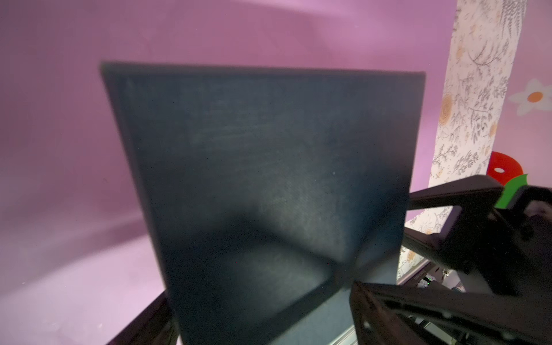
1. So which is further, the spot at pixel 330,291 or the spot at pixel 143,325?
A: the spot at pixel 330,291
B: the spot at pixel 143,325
A: the spot at pixel 330,291
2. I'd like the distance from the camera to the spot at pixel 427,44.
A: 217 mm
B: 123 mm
A: 217 mm
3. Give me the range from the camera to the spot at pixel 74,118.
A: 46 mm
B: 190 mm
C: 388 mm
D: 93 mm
D: 93 mm
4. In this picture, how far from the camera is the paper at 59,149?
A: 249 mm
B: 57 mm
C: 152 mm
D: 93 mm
D: 93 mm
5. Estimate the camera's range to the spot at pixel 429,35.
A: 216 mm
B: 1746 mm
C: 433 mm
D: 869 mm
A: 216 mm
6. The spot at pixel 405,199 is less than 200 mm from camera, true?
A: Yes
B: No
A: Yes
